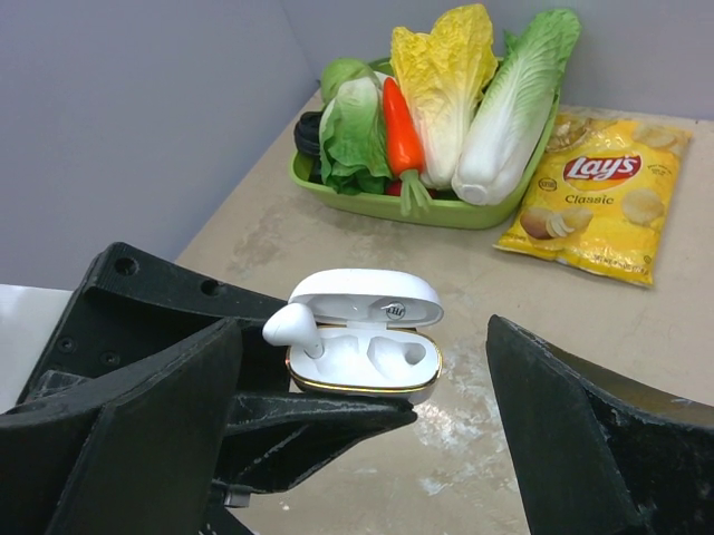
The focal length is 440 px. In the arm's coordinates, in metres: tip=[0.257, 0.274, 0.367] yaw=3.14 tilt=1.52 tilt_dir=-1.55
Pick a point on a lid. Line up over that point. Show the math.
Lid: at (387, 298)
Spot straight below the gripper: (367, 334)
Gap right in the picture ≈ 0.011 m
Gap up in the picture ≈ 0.005 m
Picture right, in the arm's axes = (cos(yaw), sin(yaw)) = (cos(3.14), sin(3.14)) = (-1.000, 0.002)
Picture up, in the arm's axes = (-sin(yaw), cos(yaw)) = (-0.002, -1.000)
Move = gap right · picture right + gap up · picture up = 0.011 · (-1.000, 0.002) + 0.005 · (-0.002, -1.000) = (-0.011, -0.005) m
New position = tip + move = (0.257, 0.274) + (-0.011, -0.005) = (0.246, 0.269) m
Length of the move = √((-0.011)² + (-0.005)²) = 0.012 m
Lined up already (within 0.02 m)? 0.012 < 0.02, so yes
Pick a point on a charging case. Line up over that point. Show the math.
Charging case: at (368, 311)
Spot straight below the gripper: (367, 334)
Gap right in the picture ≈ 0.003 m
Gap up in the picture ≈ 0.005 m
Picture right, in the arm's axes = (cos(yaw), sin(yaw)) = (cos(3.14), sin(3.14)) = (-1.000, 0.002)
Picture up, in the arm's axes = (-sin(yaw), cos(yaw)) = (-0.002, -1.000)
Move = gap right · picture right + gap up · picture up = 0.003 · (-1.000, 0.002) + 0.005 · (-0.002, -1.000) = (-0.003, -0.005) m
New position = tip + move = (0.257, 0.274) + (-0.003, -0.005) = (0.254, 0.269) m
Length of the move = √((-0.003)² + (-0.005)²) = 0.006 m
Lined up already (within 0.02 m)? 0.006 < 0.02, so yes
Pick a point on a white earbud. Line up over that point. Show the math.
White earbud: at (291, 326)
Spot straight below the gripper: (367, 334)
Gap right in the picture ≈ -0.020 m
Gap up in the picture ≈ -0.003 m
Picture right, in the arm's axes = (cos(yaw), sin(yaw)) = (cos(3.14), sin(3.14)) = (-1.000, 0.002)
Picture up, in the arm's axes = (-sin(yaw), cos(yaw)) = (-0.002, -1.000)
Move = gap right · picture right + gap up · picture up = -0.020 · (-1.000, 0.002) + (-0.003) · (-0.002, -1.000) = (0.020, 0.003) m
New position = tip + move = (0.257, 0.274) + (0.020, 0.003) = (0.277, 0.277) m
Length of the move = √(0.020² + 0.003²) = 0.02022 m
Lined up already (within 0.02 m)? 0.02022 ≥ 0.02, so no
